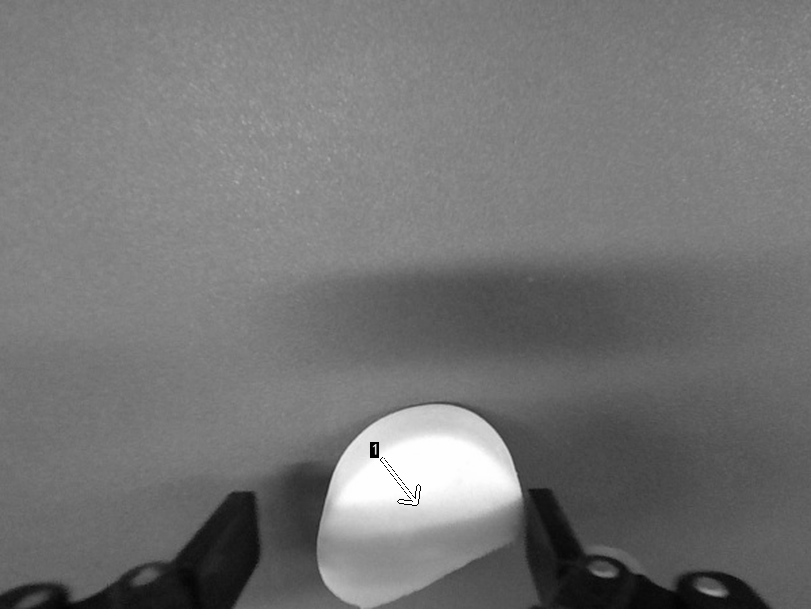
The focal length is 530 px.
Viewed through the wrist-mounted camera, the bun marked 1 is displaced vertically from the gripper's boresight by 1.9 cm up.
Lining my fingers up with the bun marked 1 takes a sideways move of 0.8 cm right.
